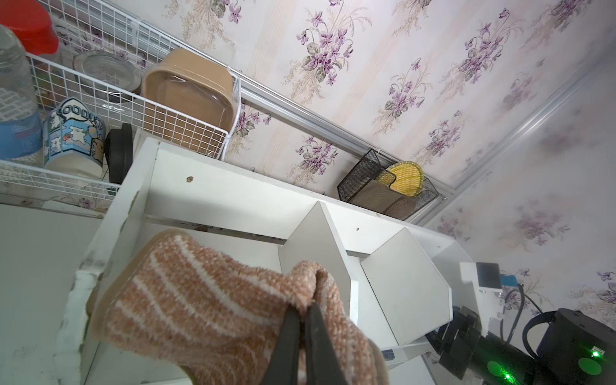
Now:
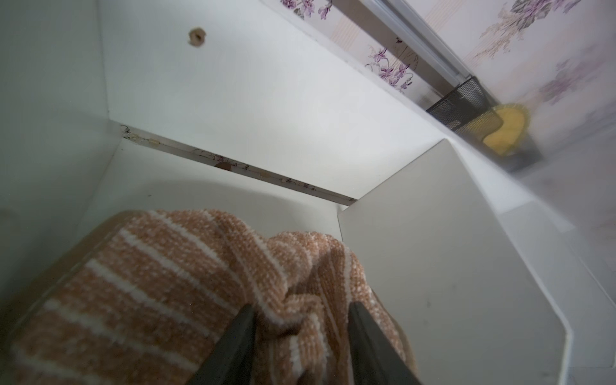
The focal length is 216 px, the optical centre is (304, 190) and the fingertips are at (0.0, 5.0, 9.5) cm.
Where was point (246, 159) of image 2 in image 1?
[218, 225]
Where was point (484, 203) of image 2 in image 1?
[336, 233]
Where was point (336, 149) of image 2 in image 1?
[263, 213]
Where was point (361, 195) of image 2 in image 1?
[288, 236]
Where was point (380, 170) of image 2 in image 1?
[291, 220]
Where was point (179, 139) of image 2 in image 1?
[177, 218]
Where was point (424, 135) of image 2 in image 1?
[306, 201]
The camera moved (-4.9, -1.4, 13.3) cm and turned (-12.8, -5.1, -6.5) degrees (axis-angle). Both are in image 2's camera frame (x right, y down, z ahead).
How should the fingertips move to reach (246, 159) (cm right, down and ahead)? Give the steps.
Match in image 1: (218, 225)
Lens distortion: small
Without the rotation = (218, 225) rotated by (12.8, 5.1, 6.5) degrees = (239, 168)
Parallax in y = 168 − 159 = 9 px, too small to triangulate
Depth by eye ≈ 15.2 cm
Right of the camera ≈ -4.1 cm
Down from the camera ≈ -2.0 cm
From the fingertips = (right, down, depth) − fingertips = (-4.1, -2.0, 15.2) − (0.0, 5.0, 9.5) = (-4.1, -7.0, 5.7) cm
Would closing now pinch that exact spot? no
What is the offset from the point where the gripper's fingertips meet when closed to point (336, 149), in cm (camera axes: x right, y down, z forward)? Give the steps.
Match in image 1: (263, 213)
Lens distortion: small
Without the rotation = (263, 213) rotated by (12.8, 5.1, 6.5) degrees = (283, 161)
Parallax in x = 283 − 336 = -53 px
Pixels from centre = 283 − 304 = -21 px
Depth = (focal length × move right − pixels from centre × move ahead) / parallax = (216 × (-4.9) − (-21) × 13.3) / (-53) = (-1058.4 − (-279.3)) / (-53) = -779.1 / (-53) = 14.7 cm
Right of the camera ≈ 2.2 cm
Down from the camera ≈ -2.6 cm
From the fingertips = (right, down, depth) − fingertips = (2.2, -2.6, 14.7) − (0.0, 5.0, 9.5) = (2.2, -7.6, 5.2) cm
Would closing now pinch that exact spot? no
